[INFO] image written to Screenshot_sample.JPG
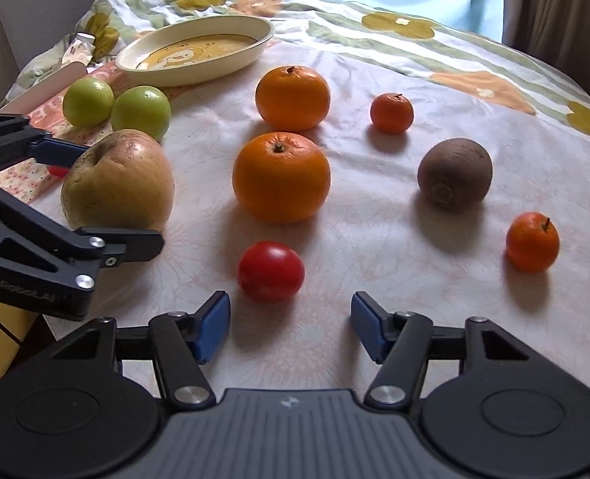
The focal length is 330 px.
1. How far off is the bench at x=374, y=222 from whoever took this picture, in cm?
Roughly 20.3 cm.
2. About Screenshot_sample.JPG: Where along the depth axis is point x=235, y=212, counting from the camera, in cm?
I'd estimate 21.0 cm.
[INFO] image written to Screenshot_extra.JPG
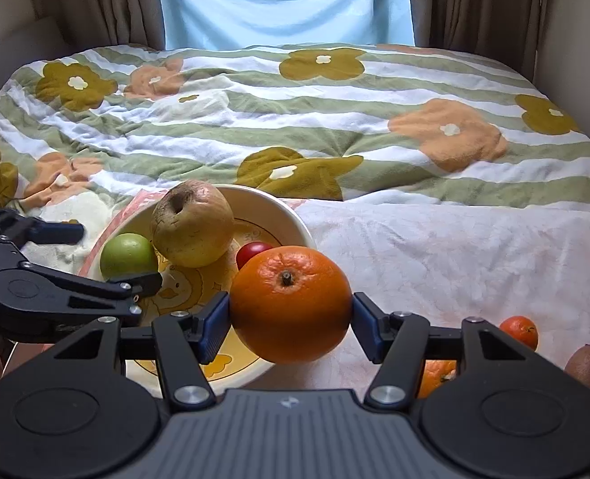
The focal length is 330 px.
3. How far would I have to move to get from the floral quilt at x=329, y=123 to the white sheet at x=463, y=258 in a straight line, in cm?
Approximately 55.1 cm.
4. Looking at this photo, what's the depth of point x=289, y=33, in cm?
The depth is 126.6 cm.
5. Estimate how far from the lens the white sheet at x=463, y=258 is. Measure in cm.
Approximately 27.2 cm.
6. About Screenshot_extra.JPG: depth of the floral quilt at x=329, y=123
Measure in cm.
73.8 cm from the camera.
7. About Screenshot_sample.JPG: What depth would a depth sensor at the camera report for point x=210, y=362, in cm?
15.2 cm, roughly.
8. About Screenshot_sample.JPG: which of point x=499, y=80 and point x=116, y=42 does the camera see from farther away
Point x=116, y=42 sits farther back.
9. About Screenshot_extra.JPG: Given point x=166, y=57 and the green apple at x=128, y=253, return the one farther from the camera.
That would be point x=166, y=57.
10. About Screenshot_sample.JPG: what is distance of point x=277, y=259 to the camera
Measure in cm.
Close to 16.0 cm.
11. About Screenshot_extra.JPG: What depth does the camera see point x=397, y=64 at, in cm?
It's roughly 89.5 cm from the lens.
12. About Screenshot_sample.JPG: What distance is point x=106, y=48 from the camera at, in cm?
Maybe 85.9 cm.
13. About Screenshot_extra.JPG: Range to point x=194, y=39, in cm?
It's roughly 131.3 cm from the lens.
